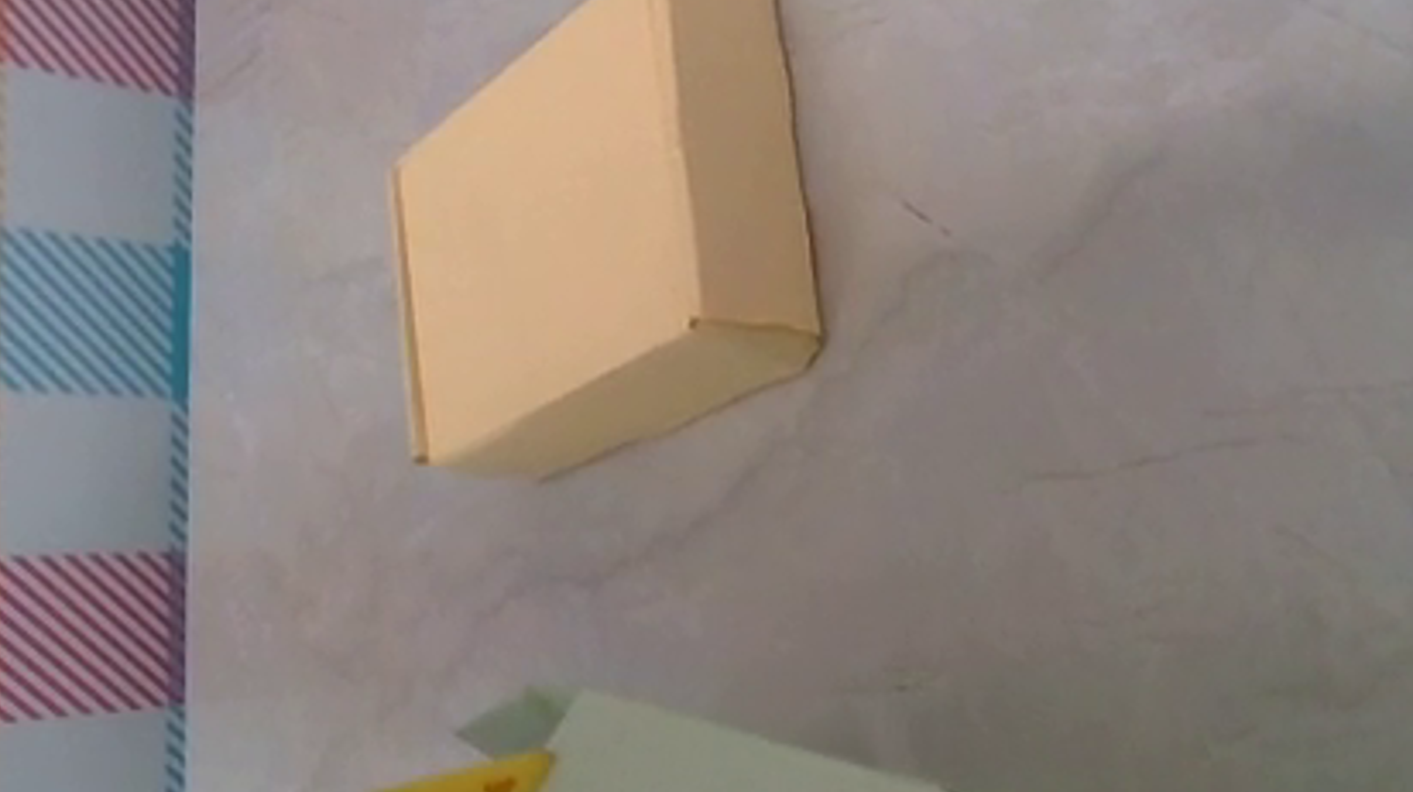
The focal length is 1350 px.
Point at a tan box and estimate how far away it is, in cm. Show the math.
Position in the image: (605, 276)
Opposite edges: (571, 15), (622, 444)
Apparent size = sqrt((622 - 571)^2 + (444 - 15)^2) = 432 px
Real size ≈ 12.1 cm
Depth = focal length * real size / apparent size = 1350 * 12.1 / 432 = 37.8 cm
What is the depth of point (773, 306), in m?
0.337
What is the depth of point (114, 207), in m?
0.748
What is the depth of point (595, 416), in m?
0.386
